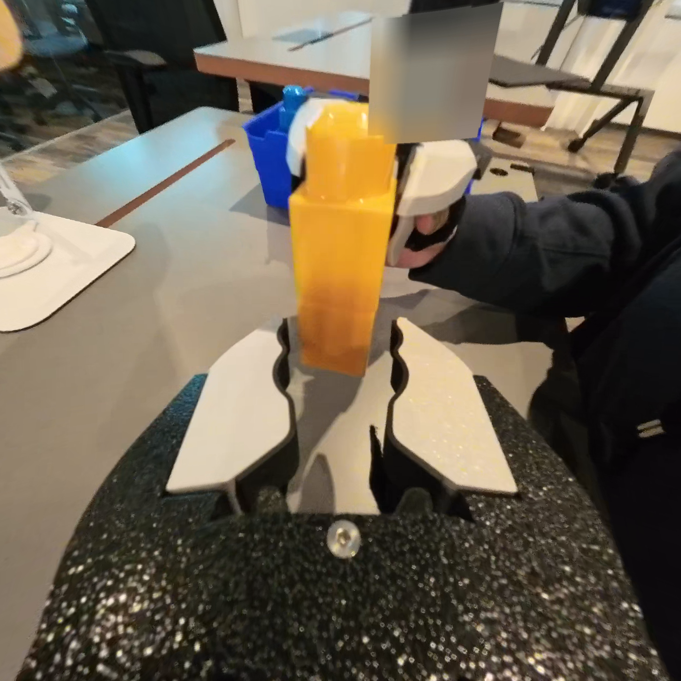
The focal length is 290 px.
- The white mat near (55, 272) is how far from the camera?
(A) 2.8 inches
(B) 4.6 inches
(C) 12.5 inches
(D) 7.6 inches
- C
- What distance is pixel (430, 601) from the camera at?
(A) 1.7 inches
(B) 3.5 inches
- A
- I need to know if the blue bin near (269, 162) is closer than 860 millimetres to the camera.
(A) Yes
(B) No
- A
